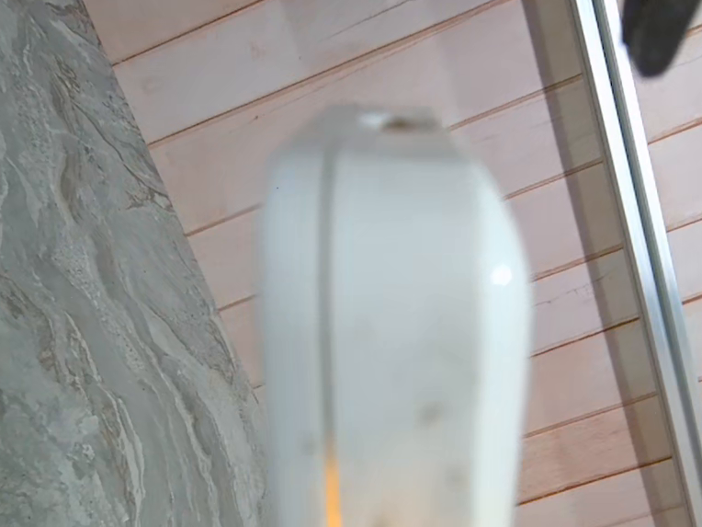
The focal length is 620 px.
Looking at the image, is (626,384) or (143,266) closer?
(143,266)

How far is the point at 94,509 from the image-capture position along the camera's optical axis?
32.8 centimetres

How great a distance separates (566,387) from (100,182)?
0.43m

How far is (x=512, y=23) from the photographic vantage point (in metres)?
0.53

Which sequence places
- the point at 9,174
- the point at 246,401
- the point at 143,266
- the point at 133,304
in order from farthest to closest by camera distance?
1. the point at 246,401
2. the point at 143,266
3. the point at 133,304
4. the point at 9,174

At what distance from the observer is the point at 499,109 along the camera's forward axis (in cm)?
54.1

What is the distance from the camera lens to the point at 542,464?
1.935 ft

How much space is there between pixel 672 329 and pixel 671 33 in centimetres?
51.1

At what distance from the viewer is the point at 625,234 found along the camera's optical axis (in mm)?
516

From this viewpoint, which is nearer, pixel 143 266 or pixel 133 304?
pixel 133 304

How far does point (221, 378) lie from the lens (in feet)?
1.72

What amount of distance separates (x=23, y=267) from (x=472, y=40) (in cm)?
37.5

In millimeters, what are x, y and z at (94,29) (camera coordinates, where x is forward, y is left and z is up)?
(529, 198, 166)

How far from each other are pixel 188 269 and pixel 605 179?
366 mm

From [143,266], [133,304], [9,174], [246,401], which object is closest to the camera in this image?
[9,174]

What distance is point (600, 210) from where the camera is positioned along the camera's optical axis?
0.55m

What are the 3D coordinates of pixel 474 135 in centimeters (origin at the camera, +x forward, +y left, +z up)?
(54.7, -10.8, 10.0)

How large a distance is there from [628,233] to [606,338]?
105 millimetres

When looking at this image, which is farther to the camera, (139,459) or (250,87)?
(250,87)

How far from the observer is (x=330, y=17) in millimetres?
542

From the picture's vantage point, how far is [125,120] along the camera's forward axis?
52.5 centimetres

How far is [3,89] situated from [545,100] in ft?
1.30

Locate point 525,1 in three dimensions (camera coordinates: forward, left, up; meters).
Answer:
(0.527, -0.144, 0.197)
